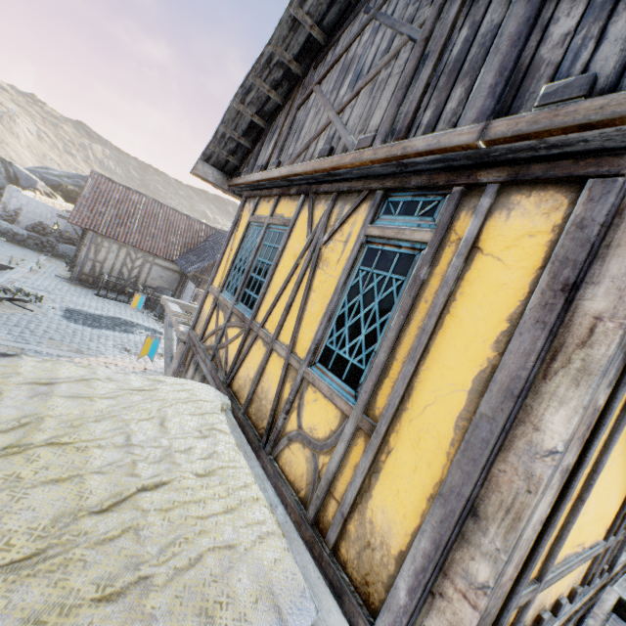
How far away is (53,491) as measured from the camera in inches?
68.4

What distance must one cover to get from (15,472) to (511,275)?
300 centimetres

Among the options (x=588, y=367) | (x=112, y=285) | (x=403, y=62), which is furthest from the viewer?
(x=112, y=285)

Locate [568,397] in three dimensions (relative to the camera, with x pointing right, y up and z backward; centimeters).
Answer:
(119, -39, -146)

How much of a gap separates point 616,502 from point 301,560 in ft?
9.06

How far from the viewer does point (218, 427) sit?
3.04 m

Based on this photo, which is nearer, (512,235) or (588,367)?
(588,367)

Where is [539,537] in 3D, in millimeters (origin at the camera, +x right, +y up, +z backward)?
(1159, -1149, -1603)

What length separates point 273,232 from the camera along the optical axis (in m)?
4.48

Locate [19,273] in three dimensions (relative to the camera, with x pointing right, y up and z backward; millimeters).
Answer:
(-13558, 1827, -14438)

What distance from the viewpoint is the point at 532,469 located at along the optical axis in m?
1.49

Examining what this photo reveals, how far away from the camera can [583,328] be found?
149 centimetres

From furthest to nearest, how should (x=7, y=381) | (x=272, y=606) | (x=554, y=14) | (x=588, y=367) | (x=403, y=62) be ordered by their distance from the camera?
(x=403, y=62) > (x=7, y=381) > (x=554, y=14) > (x=272, y=606) > (x=588, y=367)

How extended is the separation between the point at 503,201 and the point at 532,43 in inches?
35.2

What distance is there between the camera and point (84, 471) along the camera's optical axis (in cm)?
195

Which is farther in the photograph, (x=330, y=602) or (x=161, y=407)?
(x=161, y=407)

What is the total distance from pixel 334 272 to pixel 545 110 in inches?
74.7

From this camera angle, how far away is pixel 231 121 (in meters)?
5.16

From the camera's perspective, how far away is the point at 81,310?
13398 millimetres

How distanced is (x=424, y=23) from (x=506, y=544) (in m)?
3.70

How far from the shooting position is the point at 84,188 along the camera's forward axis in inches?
688

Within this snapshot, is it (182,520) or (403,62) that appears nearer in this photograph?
(182,520)

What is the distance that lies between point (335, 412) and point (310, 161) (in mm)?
2698
